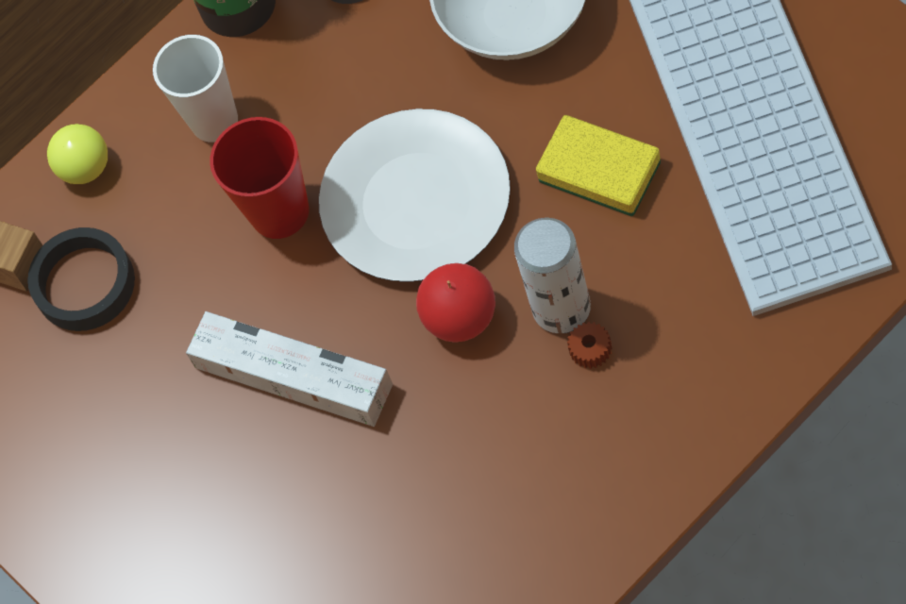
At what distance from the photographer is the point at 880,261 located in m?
2.259

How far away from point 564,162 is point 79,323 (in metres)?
0.470

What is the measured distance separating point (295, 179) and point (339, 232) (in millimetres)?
81

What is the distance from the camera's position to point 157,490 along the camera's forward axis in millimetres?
2287

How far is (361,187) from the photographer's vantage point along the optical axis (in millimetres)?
2380

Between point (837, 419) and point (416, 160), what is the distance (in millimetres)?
911

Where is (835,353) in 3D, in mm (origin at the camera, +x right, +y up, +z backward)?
(336, -45, -2244)

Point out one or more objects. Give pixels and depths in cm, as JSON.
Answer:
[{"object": "box", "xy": [290, 368], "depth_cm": 227.8}, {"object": "can", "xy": [552, 275], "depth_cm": 217.9}]

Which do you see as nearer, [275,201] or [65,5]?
[275,201]

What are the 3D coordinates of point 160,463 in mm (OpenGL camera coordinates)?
(-263, -146, -2297)

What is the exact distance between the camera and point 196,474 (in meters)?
2.288

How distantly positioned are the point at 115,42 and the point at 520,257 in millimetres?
1038

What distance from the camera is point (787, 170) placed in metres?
2.308

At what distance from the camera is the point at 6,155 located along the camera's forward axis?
9.994 ft

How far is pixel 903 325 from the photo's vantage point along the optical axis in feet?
10.280

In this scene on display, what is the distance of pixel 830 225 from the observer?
2278mm

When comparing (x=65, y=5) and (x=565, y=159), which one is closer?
(x=565, y=159)

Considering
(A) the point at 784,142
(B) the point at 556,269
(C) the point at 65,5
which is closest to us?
(B) the point at 556,269
